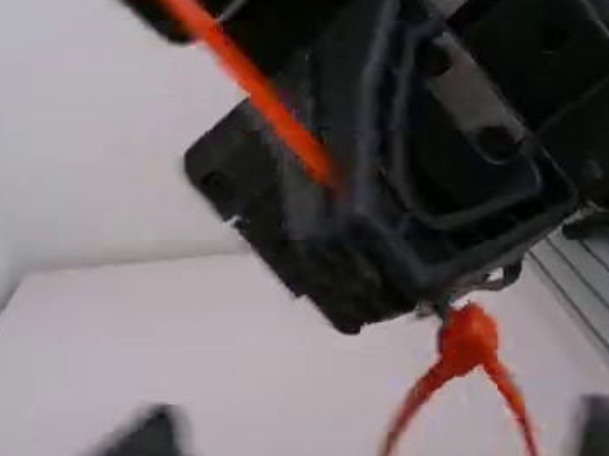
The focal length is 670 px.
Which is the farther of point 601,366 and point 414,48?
point 601,366

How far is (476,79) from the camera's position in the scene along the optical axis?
0.139 meters

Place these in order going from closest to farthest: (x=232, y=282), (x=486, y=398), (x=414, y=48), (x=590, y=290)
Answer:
(x=414, y=48) → (x=486, y=398) → (x=590, y=290) → (x=232, y=282)

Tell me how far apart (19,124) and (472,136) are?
0.858 metres

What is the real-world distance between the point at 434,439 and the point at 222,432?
19.4cm

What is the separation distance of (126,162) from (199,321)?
0.252 meters

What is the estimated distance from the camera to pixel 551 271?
0.800 meters

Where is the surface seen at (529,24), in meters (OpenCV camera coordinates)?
(0.053, -0.048, 0.152)

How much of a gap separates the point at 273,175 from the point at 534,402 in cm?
55.0

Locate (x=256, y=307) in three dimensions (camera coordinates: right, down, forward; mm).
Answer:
(-57, 96, 834)

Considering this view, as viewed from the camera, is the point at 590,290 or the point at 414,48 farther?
the point at 590,290

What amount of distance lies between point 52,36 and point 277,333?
45.8 centimetres

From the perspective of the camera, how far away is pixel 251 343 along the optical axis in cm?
76.6

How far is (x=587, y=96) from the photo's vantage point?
0.144 metres

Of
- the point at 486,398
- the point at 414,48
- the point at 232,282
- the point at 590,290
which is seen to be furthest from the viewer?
the point at 232,282

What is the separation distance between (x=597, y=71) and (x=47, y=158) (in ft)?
2.835

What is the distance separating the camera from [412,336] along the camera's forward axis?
2.457 feet

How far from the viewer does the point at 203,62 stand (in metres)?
0.870

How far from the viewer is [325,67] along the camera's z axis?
12.6cm

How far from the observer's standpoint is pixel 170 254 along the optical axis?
980 millimetres

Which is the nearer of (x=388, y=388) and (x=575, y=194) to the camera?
(x=575, y=194)

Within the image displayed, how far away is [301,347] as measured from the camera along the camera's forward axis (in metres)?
0.750

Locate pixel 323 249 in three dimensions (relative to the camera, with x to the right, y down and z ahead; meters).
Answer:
(0.003, 0.003, 0.089)
